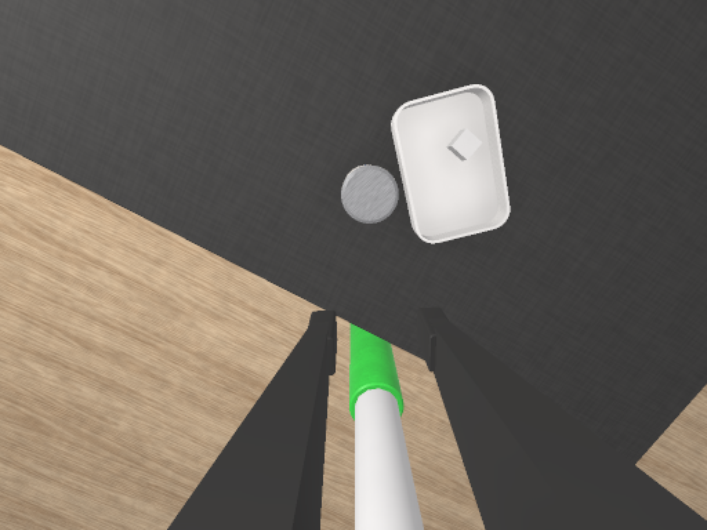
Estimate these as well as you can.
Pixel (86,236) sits 150.0 centimeters from the camera.
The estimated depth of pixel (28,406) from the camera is 169.6 centimeters.
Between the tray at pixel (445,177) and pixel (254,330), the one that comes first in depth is the tray at pixel (445,177).
